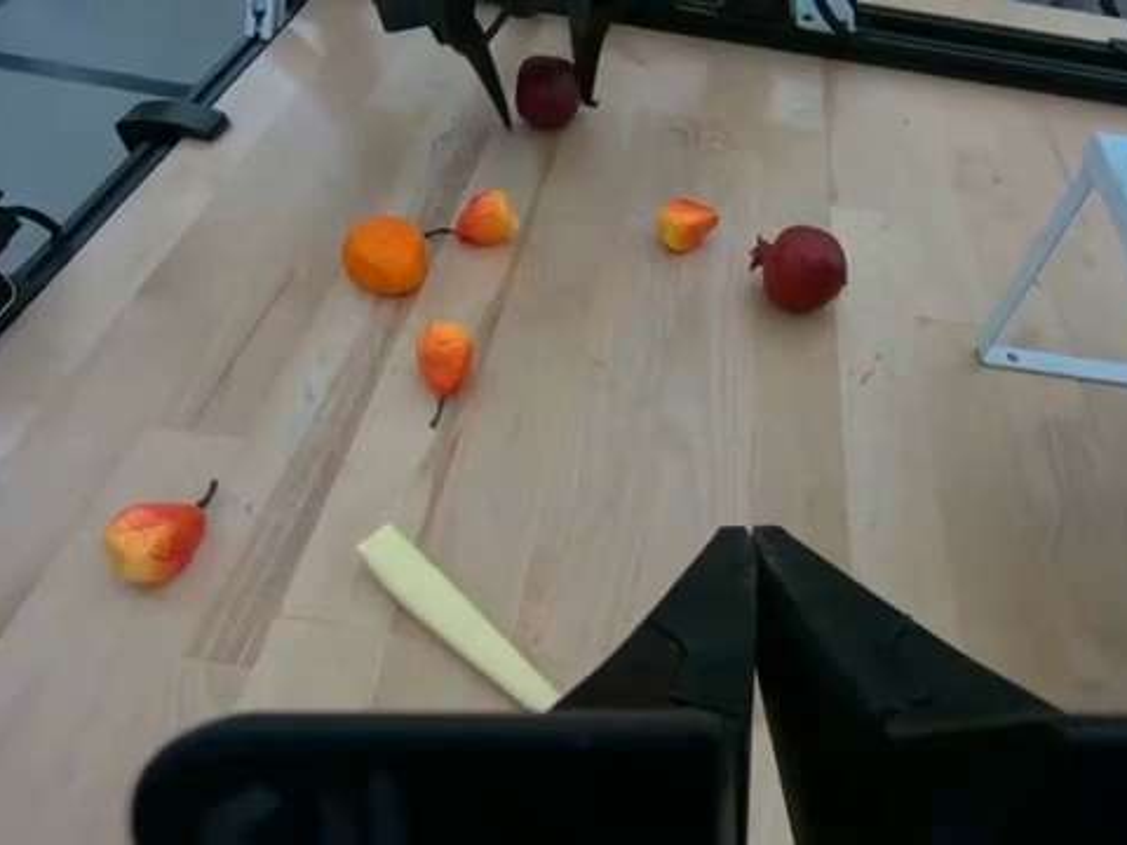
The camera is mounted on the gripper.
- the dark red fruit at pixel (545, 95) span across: 4.3 centimetres
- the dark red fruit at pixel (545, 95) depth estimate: 50.6 centimetres
